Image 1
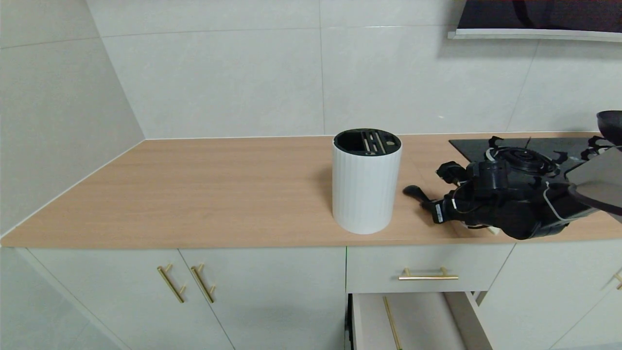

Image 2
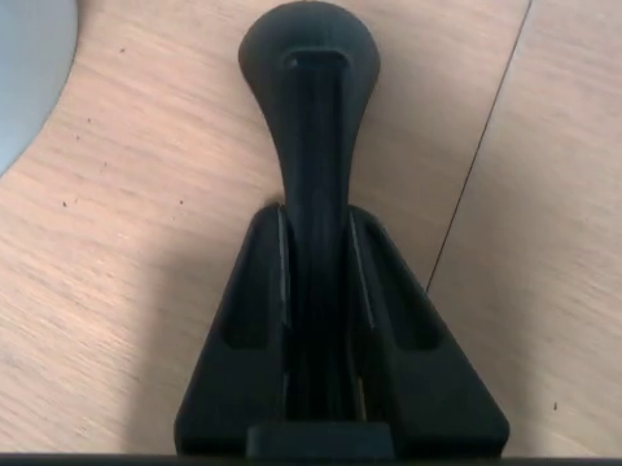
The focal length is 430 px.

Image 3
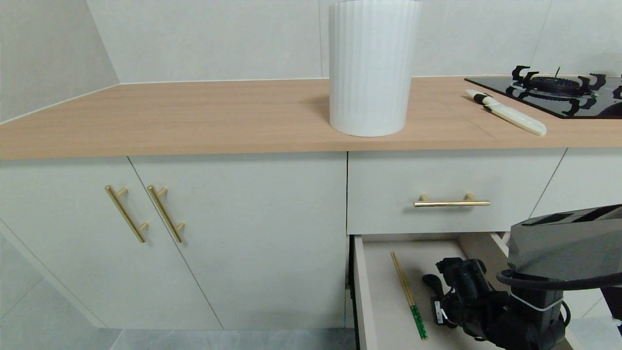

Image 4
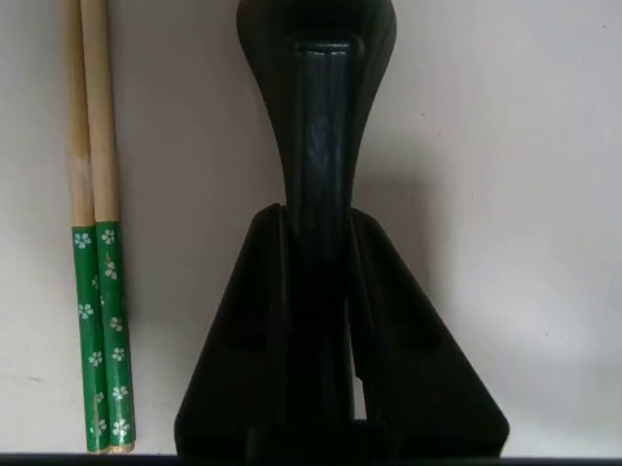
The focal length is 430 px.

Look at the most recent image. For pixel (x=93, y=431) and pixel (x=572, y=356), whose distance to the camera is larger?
Pixel (x=572, y=356)
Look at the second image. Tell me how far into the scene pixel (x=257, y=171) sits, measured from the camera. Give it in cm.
13.7 cm
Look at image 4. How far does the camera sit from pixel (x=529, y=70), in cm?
14.4 cm
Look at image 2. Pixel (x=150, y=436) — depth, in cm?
12.4 cm
